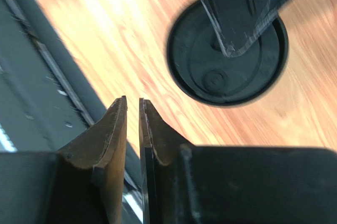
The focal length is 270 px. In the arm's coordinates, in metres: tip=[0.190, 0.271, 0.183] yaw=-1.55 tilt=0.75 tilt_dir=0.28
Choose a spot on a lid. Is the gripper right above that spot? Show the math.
Lid: at (208, 77)
Where the gripper would land: (167, 65)
Offset right in the picture ≈ 0.042 m
Offset up in the picture ≈ 0.005 m, ignoring height (the point only appears below the landing spot because of the viewpoint)
Picture right, in the arm's axes = (cos(yaw), sin(yaw)) = (cos(-1.55), sin(-1.55)) = (0.021, -1.000)
Picture up, in the arm's axes = (-sin(yaw), cos(yaw)) = (1.000, 0.021)
Move = offset right × picture right + offset up × picture up = 0.042 × (0.021, -1.000) + 0.005 × (1.000, 0.021) = (0.006, -0.042) m
Goal = tip + move = (0.190, 0.271) + (0.006, -0.042) = (0.196, 0.229) m
Length of the move = √(0.006² + (-0.042)²) = 0.042 m
Lined up (within 0.02 m)? 0.042 ≥ 0.02, so no
